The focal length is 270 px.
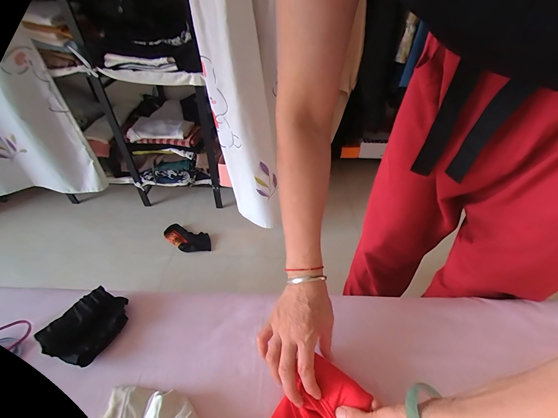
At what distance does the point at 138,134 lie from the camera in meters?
1.114

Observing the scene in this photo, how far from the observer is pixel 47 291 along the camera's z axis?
0.484 metres

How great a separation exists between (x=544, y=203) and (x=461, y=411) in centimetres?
33.0

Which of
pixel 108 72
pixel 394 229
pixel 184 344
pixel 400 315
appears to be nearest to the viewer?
pixel 184 344

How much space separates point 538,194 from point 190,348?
0.561m

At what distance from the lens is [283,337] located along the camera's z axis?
34.3cm

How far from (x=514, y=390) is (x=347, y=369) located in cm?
20.6

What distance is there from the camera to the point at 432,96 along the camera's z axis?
1.426 ft

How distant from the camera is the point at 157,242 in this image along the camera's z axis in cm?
132.4

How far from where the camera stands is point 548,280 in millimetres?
432

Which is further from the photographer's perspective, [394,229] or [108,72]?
[108,72]

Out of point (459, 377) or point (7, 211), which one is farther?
point (7, 211)

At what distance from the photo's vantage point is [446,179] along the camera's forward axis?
45.5 centimetres

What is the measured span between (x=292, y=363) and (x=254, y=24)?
783mm

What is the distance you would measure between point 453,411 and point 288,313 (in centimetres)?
19.0

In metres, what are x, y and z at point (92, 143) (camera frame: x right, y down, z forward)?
(-0.810, -0.284, 1.162)

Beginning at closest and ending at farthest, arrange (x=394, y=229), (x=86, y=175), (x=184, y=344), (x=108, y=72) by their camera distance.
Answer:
(x=184, y=344), (x=394, y=229), (x=108, y=72), (x=86, y=175)

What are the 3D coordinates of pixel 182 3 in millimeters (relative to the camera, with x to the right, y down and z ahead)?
(-314, -668, 872)

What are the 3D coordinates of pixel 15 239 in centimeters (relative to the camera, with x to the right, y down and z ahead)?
(-107.5, 12.6, 109.5)

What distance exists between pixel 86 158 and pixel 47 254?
1.514 ft

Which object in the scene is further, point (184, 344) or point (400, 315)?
point (400, 315)

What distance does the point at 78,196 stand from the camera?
1243mm

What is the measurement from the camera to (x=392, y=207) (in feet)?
1.803
